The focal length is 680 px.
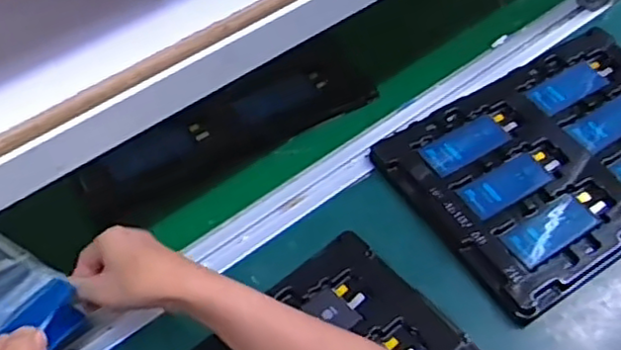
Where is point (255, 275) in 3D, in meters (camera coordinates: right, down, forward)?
(-0.050, 0.093, 0.628)

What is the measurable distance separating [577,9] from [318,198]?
425 mm

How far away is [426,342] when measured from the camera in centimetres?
54.9

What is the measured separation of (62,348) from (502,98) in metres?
0.498

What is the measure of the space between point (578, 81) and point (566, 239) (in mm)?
219

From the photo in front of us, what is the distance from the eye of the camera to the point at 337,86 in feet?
2.648

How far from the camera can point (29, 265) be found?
58.9 cm

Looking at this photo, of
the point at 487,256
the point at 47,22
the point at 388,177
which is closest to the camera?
the point at 47,22

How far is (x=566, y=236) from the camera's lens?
0.617 m

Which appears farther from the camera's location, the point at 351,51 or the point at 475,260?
the point at 351,51

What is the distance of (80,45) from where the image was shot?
53.9 centimetres

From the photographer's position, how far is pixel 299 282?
0.592 meters

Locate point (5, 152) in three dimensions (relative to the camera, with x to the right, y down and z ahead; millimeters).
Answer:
(-192, -14, 436)

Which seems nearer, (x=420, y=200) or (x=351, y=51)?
(x=420, y=200)

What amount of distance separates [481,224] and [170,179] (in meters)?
0.323

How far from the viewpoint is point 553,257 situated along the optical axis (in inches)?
23.89

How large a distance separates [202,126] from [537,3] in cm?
47.2

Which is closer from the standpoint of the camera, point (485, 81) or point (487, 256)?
point (487, 256)

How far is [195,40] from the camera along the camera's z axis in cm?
48.0

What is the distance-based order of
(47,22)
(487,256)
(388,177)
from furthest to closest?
(388,177) → (487,256) → (47,22)

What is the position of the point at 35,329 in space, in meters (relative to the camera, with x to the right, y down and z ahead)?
(-0.198, 0.112, 0.496)

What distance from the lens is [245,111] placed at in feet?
2.470

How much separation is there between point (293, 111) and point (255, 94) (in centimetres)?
4.6
